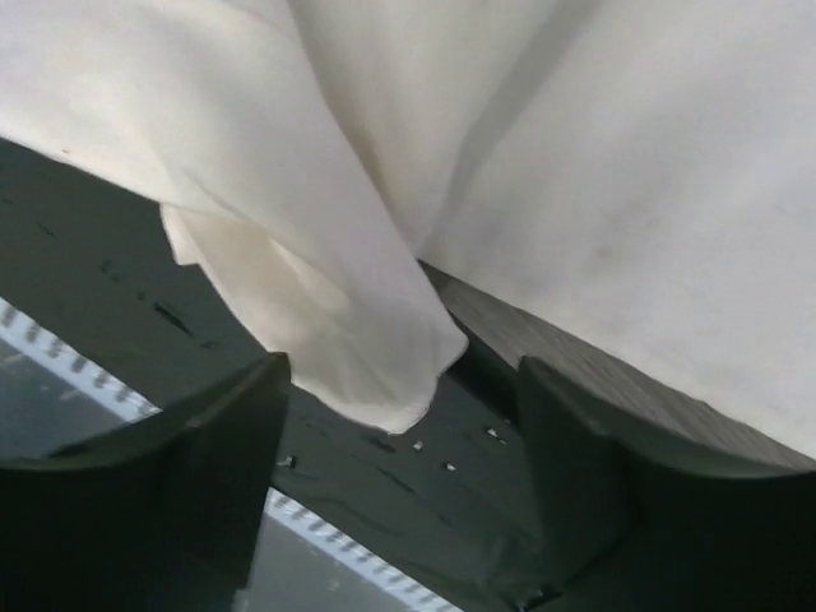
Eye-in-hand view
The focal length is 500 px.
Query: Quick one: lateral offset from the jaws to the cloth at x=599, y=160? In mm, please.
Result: Right 60 mm
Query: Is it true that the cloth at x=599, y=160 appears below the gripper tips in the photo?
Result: No
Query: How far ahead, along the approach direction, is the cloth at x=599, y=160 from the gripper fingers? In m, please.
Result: Roughly 0.049 m
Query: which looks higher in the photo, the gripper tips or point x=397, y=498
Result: The gripper tips
